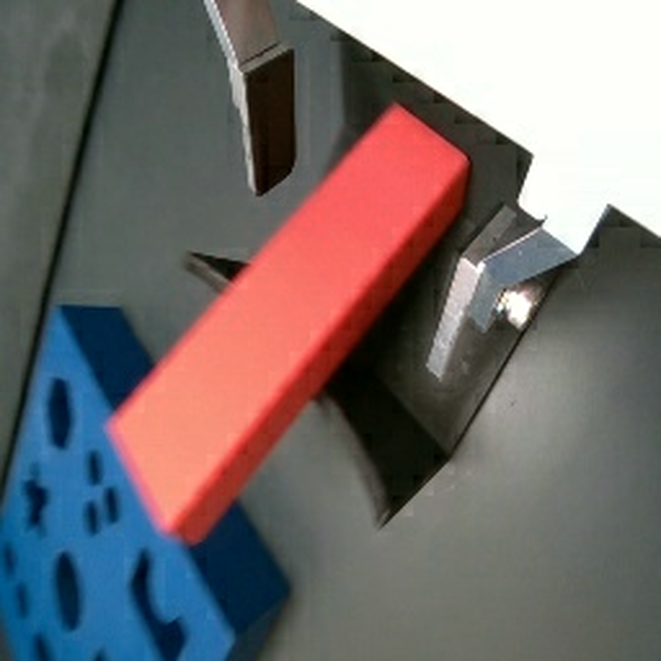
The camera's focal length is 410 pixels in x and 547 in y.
nearer item, the surface at x=117, y=396 vs the surface at x=533, y=533 - the surface at x=533, y=533
the surface at x=300, y=486 depth from viewpoint - 24.1 cm
distance from camera to the surface at x=574, y=626 - 16.5 cm
the surface at x=99, y=411 distance to camera - 26.8 cm
real distance the surface at x=200, y=336 to the surface at x=117, y=396 - 15.8 cm
line length the surface at x=96, y=300 to the surface at x=300, y=486 - 24.3 cm
